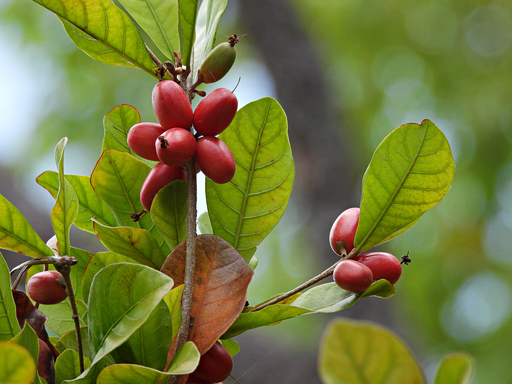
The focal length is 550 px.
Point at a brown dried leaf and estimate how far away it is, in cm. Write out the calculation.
Position in the image: (212, 286)
Opposite edges: (209, 234), (214, 343)
Size in the image = sqrt((214 - 209)**2 + (343 - 234)**2) = 109 px
Physical size ~ 4.2 cm
Depth = focal length * physical size / size in the image = 550 * 4.2 / 109 = 21.2 cm
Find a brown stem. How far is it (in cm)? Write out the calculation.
Position in the image: (307, 282)
Opposite edges: (249, 311), (358, 252)
Size in the image = sqrt((358 - 249)**2 + (311 - 252)**2) = 124 px
Physical size ~ 5.3 cm
Depth = focal length * physical size / size in the image = 550 * 5.3 / 124 = 23.5 cm
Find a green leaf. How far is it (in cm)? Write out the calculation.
Position in the image: (253, 177)
Opposite edges: (238, 251), (268, 97)
Size in the image = sqrt((268 - 238)**2 + (251 - 97)**2) = 157 px
Physical size ~ 7.2 cm
Depth = focal length * physical size / size in the image = 550 * 7.2 / 157 = 25.2 cm
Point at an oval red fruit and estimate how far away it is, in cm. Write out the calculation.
Position in the image: (171, 105)
Opposite edges: (160, 81), (185, 128)
Size in the image = sqrt((185 - 160)**2 + (128 - 81)**2) = 53 px
Physical size ~ 2.1 cm
Depth = focal length * physical size / size in the image = 550 * 2.1 / 53 = 21.8 cm
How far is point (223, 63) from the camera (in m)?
0.232
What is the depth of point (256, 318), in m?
0.223
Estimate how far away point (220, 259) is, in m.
0.216
